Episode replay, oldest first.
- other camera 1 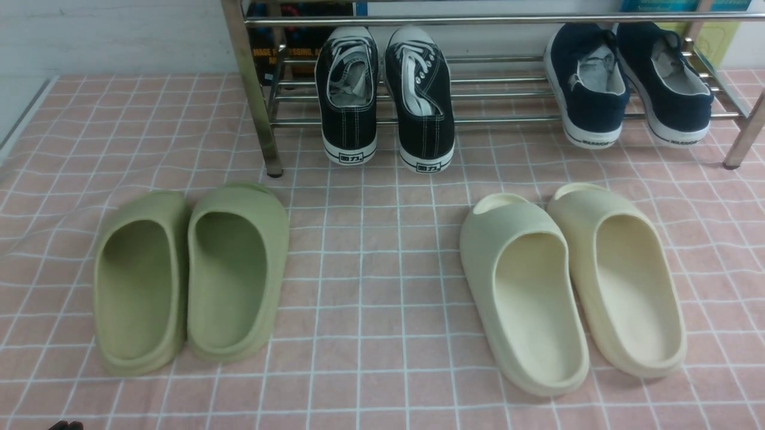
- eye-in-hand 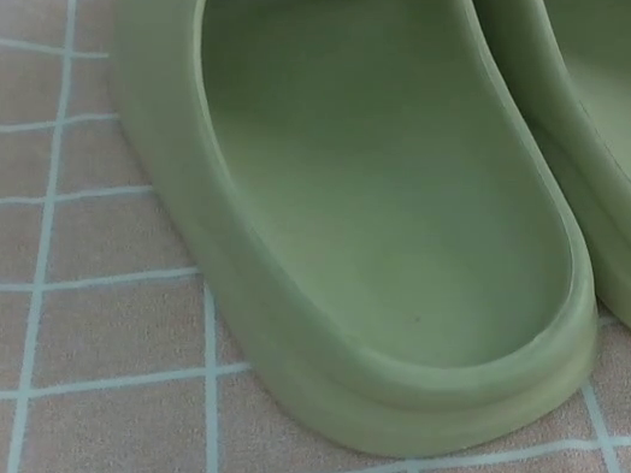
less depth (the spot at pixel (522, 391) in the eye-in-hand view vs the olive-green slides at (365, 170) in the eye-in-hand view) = spot at pixel (522, 391) in the eye-in-hand view
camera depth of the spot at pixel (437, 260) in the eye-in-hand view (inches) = 11.3
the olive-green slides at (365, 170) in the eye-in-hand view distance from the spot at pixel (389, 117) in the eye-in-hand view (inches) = 0.9
